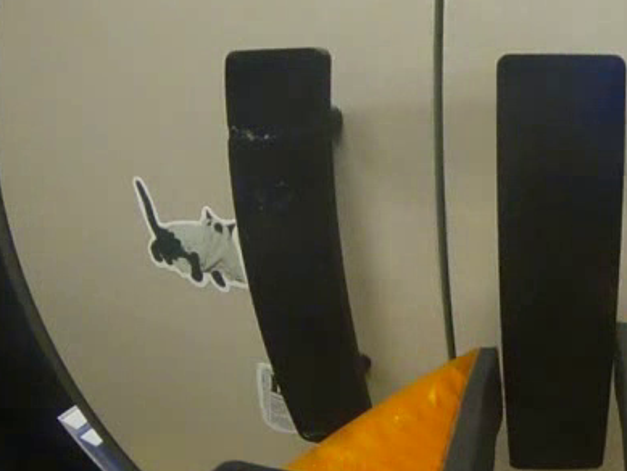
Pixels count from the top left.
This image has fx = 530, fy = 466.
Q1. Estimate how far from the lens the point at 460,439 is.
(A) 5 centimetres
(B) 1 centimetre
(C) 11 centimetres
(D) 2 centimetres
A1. (C)

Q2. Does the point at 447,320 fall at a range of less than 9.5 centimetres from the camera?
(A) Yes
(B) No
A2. (B)

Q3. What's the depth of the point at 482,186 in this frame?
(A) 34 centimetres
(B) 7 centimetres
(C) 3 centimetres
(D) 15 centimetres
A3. (D)

